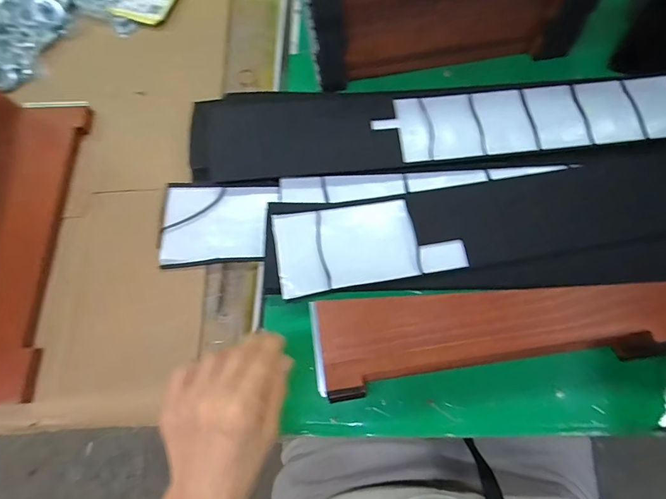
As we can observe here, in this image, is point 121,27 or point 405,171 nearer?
point 405,171

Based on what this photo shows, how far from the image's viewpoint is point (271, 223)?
16.40 inches

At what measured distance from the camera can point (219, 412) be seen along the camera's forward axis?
246 mm

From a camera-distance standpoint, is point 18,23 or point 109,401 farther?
point 18,23

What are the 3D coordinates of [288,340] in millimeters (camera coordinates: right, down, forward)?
(-45, 95, 396)

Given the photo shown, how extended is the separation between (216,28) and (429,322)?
0.494 m

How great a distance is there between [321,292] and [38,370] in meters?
0.295

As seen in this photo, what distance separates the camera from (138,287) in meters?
0.423

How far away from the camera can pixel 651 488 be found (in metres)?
0.873

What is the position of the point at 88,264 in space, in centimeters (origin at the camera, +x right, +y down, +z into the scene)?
(-26.6, 1.6, 42.9)

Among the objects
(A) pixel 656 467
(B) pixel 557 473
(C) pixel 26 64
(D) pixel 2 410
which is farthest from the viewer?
(A) pixel 656 467

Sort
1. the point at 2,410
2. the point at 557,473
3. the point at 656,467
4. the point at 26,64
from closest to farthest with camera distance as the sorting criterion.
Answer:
the point at 2,410 < the point at 557,473 < the point at 26,64 < the point at 656,467

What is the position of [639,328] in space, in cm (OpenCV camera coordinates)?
(28.0, 7.2, 32.7)

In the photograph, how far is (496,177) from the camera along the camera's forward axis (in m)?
0.438

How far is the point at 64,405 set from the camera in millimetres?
390

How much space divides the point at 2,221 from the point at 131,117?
0.617 feet

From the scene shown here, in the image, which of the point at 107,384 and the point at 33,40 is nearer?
the point at 107,384

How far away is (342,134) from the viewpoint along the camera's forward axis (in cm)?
44.6

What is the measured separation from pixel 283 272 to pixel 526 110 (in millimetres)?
352

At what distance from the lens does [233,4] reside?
56.7cm

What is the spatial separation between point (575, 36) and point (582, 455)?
21.75 inches

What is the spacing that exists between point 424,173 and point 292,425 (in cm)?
31.2

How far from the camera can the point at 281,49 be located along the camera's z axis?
525 millimetres
